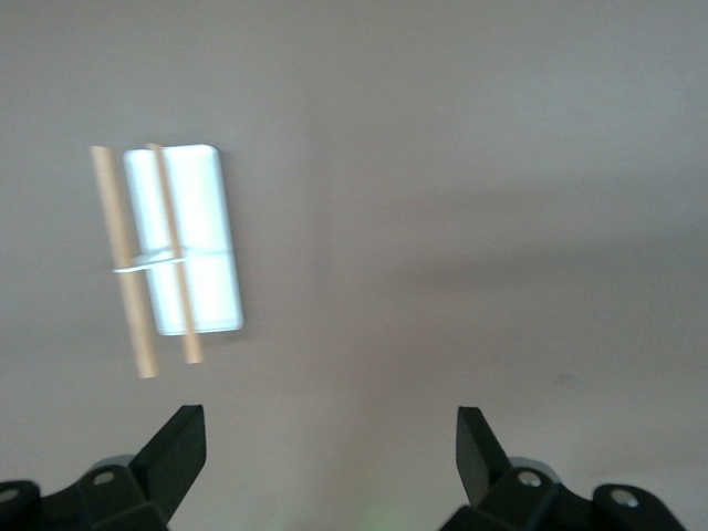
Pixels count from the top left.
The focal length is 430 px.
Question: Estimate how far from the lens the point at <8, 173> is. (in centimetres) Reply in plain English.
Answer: 53 centimetres from the camera.

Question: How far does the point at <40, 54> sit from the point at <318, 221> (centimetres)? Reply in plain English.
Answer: Roughly 38 centimetres.

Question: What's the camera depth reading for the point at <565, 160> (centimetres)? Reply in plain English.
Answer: It's about 55 centimetres away.

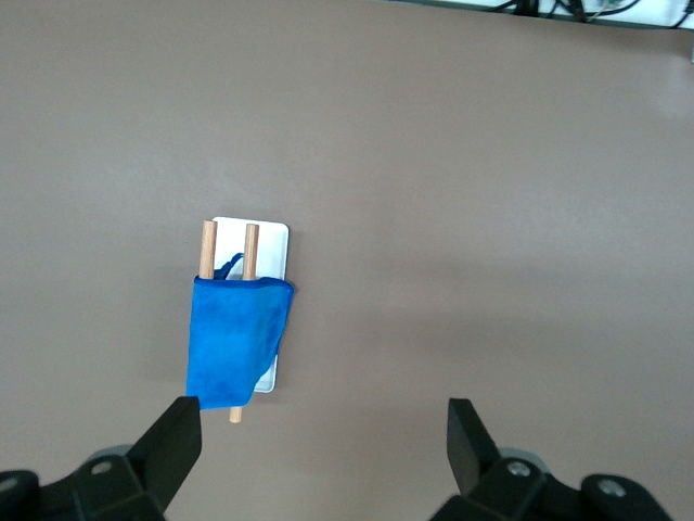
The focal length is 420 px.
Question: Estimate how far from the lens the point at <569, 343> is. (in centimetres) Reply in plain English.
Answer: 61 centimetres from the camera.

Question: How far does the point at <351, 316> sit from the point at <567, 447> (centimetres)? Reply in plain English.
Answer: Roughly 38 centimetres.

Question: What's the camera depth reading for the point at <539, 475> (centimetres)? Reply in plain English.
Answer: It's about 10 centimetres away.

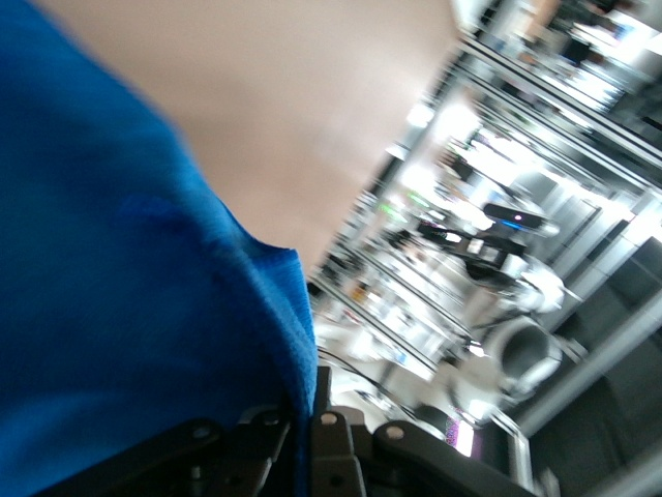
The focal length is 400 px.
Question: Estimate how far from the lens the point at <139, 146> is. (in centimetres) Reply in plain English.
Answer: 19 centimetres from the camera.

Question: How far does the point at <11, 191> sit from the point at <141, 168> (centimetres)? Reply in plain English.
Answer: Roughly 6 centimetres.

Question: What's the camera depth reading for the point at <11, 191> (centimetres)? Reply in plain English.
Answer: It's about 18 centimetres away.

